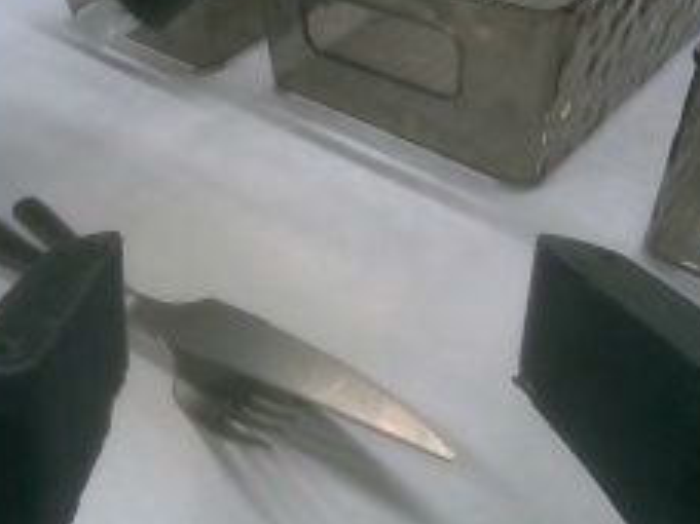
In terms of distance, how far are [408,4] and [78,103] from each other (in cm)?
19.7

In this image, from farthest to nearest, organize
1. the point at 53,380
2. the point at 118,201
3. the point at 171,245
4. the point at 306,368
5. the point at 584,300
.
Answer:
the point at 118,201, the point at 171,245, the point at 306,368, the point at 584,300, the point at 53,380

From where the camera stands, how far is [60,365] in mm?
68

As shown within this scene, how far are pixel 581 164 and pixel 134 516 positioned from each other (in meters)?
0.218

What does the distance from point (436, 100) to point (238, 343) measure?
0.417 ft

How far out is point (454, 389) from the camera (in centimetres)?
21.7

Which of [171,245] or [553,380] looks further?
[171,245]

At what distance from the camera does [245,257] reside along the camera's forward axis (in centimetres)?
26.1

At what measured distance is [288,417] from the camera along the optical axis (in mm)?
212

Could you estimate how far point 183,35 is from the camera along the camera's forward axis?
0.355m

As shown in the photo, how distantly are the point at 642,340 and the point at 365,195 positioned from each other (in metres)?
0.207

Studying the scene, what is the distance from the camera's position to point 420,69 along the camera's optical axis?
273 millimetres

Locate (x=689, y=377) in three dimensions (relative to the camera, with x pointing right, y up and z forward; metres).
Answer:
(0.034, -0.012, 0.073)

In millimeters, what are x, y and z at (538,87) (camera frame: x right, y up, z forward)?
(66, 62, 245)

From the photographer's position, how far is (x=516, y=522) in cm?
18.8

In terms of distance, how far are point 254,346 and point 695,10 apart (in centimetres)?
26.6

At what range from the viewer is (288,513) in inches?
7.52

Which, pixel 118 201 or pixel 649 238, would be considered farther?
pixel 118 201

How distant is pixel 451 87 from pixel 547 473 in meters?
0.151

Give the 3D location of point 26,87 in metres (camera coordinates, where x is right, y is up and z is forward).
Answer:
(-0.189, 0.102, 0.367)

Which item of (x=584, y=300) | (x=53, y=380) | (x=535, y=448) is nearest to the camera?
(x=53, y=380)

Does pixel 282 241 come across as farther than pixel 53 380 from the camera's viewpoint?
Yes

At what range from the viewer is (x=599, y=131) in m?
0.303
